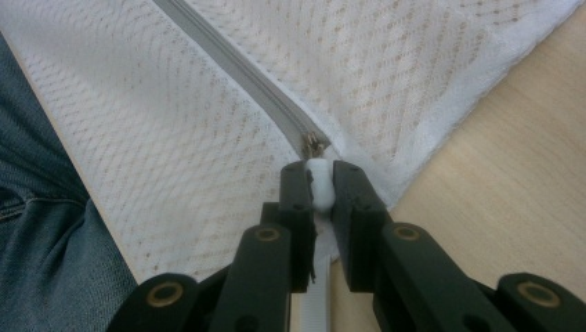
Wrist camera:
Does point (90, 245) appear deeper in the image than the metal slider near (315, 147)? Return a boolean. true
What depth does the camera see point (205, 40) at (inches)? 6.4
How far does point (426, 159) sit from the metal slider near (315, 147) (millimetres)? 47
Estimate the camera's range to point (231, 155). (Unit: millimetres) 133
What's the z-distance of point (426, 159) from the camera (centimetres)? 12.5
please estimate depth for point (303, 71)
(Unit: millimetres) 143
